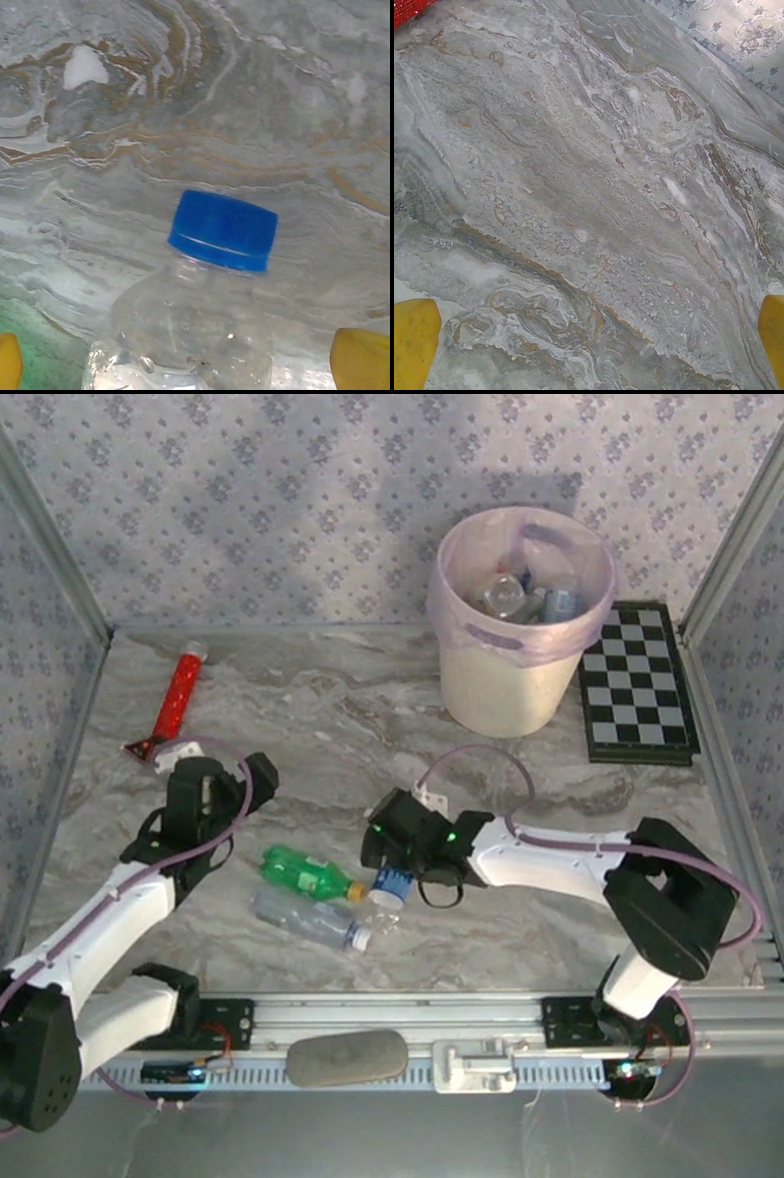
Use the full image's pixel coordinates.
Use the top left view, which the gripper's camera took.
the depth at the blue-capped bottle at (186, 360)?
Answer: The camera depth at the blue-capped bottle at (186, 360) is 4.1 inches.
My fingers vs the blue-capped bottle at (186, 360): how far apart, left to right?
Answer: With respect to the gripper tips, the lateral displacement of the blue-capped bottle at (186, 360) is 0.1 inches right.
